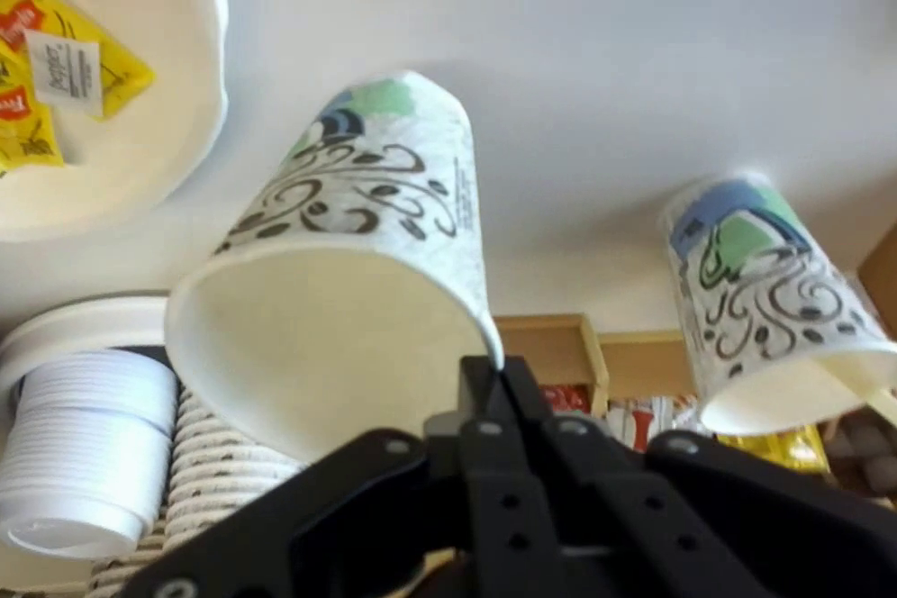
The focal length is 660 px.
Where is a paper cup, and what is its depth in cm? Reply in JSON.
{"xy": [780, 327], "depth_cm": 27.8}
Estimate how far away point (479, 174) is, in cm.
32.6
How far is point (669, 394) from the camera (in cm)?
44.0
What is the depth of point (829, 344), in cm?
26.6
